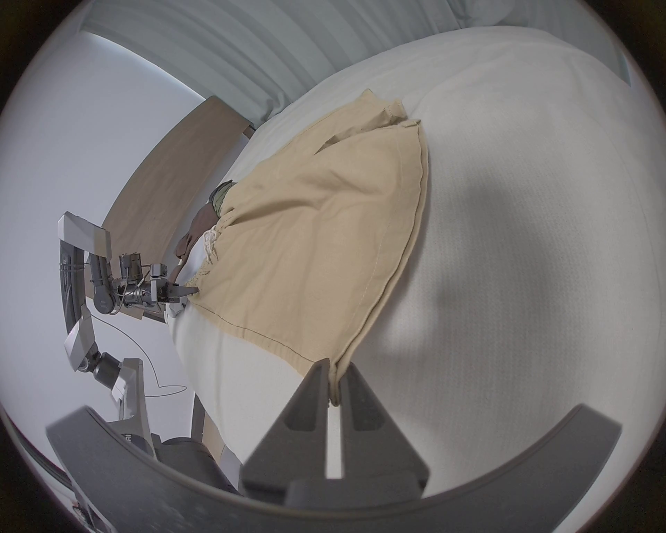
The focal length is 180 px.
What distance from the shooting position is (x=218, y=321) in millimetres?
229

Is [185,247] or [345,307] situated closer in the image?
[345,307]

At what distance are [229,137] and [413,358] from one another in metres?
1.529

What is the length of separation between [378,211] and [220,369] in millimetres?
280

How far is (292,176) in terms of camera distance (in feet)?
0.622

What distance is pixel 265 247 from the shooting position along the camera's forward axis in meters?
0.217

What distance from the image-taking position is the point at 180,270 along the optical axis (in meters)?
0.483

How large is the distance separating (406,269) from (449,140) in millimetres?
133

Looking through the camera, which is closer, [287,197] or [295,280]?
[295,280]

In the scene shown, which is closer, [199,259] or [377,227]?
[377,227]

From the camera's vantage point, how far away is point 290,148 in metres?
0.333

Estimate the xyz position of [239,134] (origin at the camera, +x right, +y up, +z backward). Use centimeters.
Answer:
(-67.9, 97.7, -104.3)

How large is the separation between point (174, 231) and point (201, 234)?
58.4 cm

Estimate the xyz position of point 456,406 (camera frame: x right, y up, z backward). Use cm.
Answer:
(6.7, -7.5, -6.9)

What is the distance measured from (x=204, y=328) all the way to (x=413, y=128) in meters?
0.424

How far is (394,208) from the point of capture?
0.125 meters

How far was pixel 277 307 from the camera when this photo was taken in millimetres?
167

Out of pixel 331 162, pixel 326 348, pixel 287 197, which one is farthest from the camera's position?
pixel 287 197

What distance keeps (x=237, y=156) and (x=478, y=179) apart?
143.4 cm

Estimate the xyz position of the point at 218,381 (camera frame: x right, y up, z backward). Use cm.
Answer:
(-16.1, -16.1, -20.1)

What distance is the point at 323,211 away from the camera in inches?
6.90

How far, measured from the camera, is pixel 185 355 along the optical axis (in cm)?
31.4

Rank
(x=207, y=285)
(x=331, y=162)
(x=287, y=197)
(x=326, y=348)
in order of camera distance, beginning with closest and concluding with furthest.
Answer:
(x=326, y=348) < (x=331, y=162) < (x=287, y=197) < (x=207, y=285)
